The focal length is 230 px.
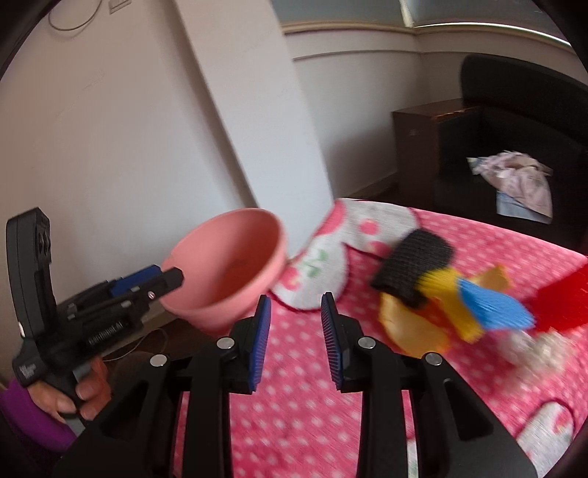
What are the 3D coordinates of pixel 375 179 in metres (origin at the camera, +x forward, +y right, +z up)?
(1.228, 0.468, 0.367)

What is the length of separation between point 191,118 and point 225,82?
0.602ft

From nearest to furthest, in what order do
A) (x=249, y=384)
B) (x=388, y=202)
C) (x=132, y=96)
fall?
(x=249, y=384) < (x=132, y=96) < (x=388, y=202)

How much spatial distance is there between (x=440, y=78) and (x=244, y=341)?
5.301 feet

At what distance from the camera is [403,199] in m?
0.837

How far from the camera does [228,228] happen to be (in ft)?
1.389

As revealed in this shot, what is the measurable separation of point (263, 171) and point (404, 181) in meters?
0.528

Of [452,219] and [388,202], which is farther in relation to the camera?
[388,202]

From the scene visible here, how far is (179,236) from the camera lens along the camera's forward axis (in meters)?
0.808

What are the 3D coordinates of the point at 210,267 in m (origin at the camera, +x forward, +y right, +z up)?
(0.439, -0.175, -0.051)

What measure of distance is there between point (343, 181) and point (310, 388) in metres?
1.098

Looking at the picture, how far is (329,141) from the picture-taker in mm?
1001

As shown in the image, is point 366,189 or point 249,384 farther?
point 366,189

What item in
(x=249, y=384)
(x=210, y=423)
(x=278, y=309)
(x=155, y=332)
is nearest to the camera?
(x=210, y=423)

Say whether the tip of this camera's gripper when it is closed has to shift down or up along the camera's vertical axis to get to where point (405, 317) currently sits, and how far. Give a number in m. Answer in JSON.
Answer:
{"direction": "down", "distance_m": 0.036}

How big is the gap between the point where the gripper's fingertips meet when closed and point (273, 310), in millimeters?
132

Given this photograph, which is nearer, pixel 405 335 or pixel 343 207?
pixel 405 335

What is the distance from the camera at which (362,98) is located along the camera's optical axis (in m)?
0.936

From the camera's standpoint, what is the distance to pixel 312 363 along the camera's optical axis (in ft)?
0.639

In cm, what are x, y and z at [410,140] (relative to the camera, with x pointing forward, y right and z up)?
(64.1, 38.9, 34.4)

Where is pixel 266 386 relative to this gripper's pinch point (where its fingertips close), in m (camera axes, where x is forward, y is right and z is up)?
(0.057, -0.029, -0.103)

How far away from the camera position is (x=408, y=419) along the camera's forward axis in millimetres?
125

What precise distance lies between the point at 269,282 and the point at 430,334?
0.622 feet

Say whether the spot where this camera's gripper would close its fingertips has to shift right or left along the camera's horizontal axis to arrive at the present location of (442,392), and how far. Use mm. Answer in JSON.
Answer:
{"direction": "right", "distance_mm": 45}

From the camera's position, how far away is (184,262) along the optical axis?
389 mm

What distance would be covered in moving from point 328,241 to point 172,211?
0.674 metres

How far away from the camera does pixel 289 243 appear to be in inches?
35.40
